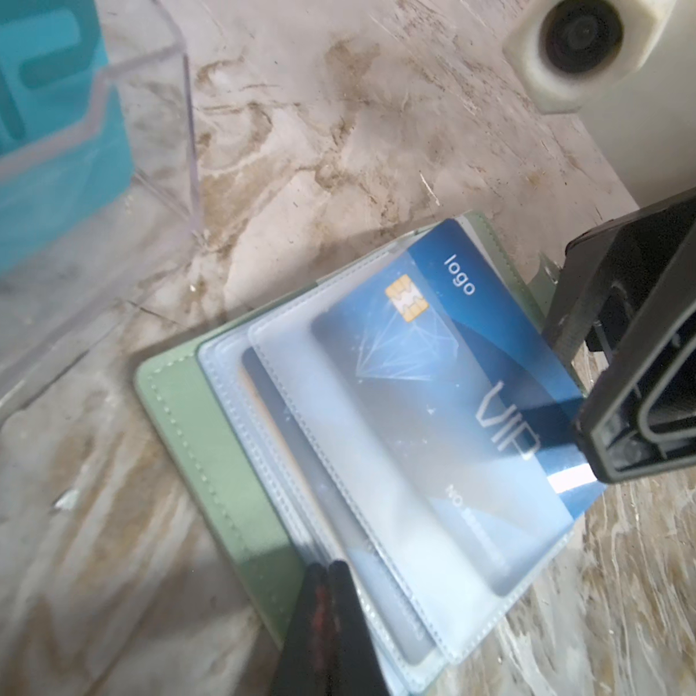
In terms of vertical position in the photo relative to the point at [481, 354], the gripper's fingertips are further down.
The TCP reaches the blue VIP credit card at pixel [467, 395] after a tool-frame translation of 39 mm right, 34 mm up and 28 mm forward.
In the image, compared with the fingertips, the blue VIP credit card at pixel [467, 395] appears higher.
